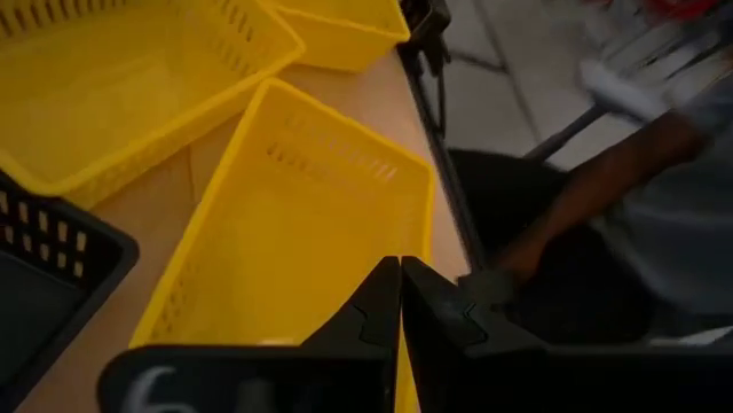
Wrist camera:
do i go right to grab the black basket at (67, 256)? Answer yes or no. No
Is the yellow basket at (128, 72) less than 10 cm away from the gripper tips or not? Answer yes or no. No
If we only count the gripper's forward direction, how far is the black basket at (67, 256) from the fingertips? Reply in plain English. The gripper's remaining advance to be level with the black basket at (67, 256) is 41 mm.
